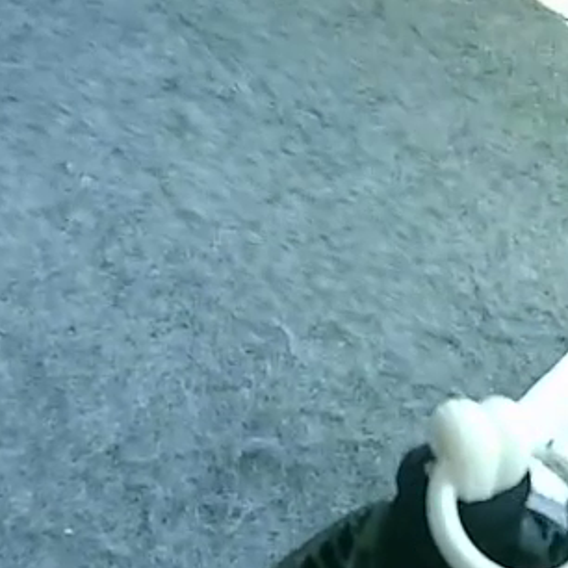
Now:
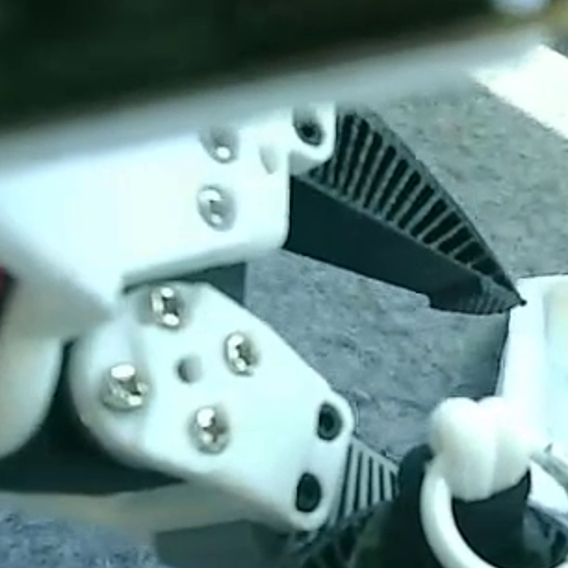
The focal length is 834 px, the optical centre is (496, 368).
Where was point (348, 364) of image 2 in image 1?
[448, 362]
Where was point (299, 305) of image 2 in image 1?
[408, 295]
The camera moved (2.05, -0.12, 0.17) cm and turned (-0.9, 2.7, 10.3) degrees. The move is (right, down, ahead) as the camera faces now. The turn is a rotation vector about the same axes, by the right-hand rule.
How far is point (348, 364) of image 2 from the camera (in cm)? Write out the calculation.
Match in image 1: (448, 362)
Lens distortion: small
Without the rotation = (448, 362) rotated by (0.9, -2.7, -10.3) degrees = (407, 361)
Disparity in x = 407 − 348 = 59 px
Pixels from centre = 407 − 496 = -89 px
Depth = (focal length × move right − pixels from centre × move ahead) / disparity = (834 × 2.05 − (-89) × 0.17) / 59 = (1709.7 − (-15.13)) / 59 = 1724.83 / 59 = 29.2 cm
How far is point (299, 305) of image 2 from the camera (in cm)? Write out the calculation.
Match in image 1: (408, 295)
Lens distortion: small
Without the rotation = (408, 295) rotated by (0.9, -2.7, -10.3) degrees = (355, 302)
Disparity in x = 355 − 299 = 56 px
Pixels from centre = 355 − 496 = -141 px
Depth = (focal length × move right − pixels from centre × move ahead) / disparity = (834 × 2.05 − (-141) × 0.17) / 56 = (1709.7 − (-23.97)) / 56 = 1733.67 / 56 = 31.0 cm
